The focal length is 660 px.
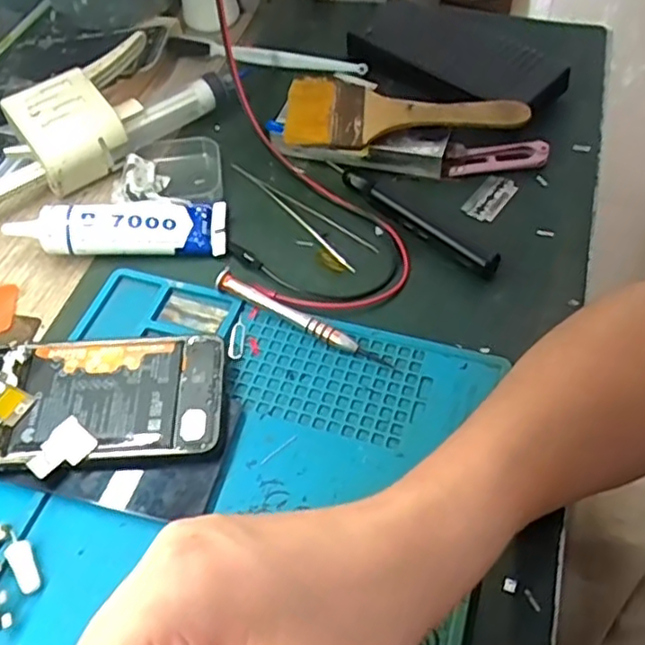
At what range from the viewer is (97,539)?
315 millimetres

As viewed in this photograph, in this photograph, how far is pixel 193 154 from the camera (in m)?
0.481

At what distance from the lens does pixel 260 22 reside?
60.5 cm

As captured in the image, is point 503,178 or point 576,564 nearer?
point 503,178

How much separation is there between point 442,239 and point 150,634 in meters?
0.292

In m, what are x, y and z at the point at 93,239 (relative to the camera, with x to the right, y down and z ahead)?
(-0.144, -0.052, 0.414)

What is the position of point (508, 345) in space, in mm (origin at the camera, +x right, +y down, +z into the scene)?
(104, 13, 367)

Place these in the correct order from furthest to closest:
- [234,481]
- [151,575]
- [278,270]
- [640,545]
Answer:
[640,545], [278,270], [234,481], [151,575]

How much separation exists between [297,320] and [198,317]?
0.062 meters

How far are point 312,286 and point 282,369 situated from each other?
6.2cm

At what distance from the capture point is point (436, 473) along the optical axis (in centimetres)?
23.1

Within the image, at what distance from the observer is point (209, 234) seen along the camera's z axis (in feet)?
1.396

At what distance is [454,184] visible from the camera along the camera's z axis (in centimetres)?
45.4

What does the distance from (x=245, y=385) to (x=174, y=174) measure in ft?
0.619

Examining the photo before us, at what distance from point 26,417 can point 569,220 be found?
13.44 inches

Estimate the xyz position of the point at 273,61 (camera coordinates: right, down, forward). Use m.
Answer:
(-0.041, -0.217, 0.546)

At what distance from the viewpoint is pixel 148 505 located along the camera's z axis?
320mm

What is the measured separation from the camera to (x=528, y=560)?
0.971 feet

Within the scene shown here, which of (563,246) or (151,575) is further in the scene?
(563,246)

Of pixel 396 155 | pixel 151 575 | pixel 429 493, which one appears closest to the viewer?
pixel 151 575

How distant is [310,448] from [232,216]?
18.4cm

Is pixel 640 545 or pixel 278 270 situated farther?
pixel 640 545

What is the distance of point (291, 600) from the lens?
0.185m
